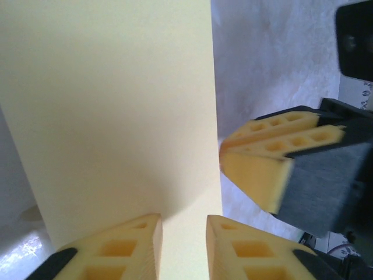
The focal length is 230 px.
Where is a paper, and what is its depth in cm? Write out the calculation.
Position in the image: (116, 117)
Opposite edges: (14, 140), (217, 140)
Size in pixels = 217 - 14 = 203 px
Actual size: about 7.8 cm
Distance = focal length * actual size / size in pixels = 230 * 7.8 / 203 = 8.8 cm
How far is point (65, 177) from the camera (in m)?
0.084
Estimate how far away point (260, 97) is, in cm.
22.7
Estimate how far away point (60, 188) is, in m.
0.084
